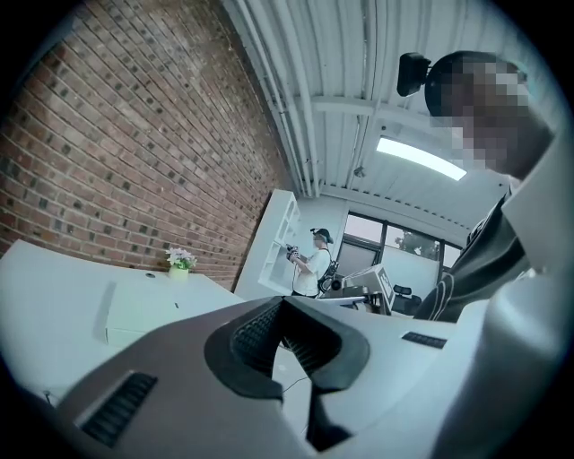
The depth of pixel (304, 226) is 2.75 m.
The depth of pixel (202, 186) is 0.84 m.
The depth of pixel (300, 177) is 2.34 m.
The depth of pixel (273, 208) is 1.64 m.
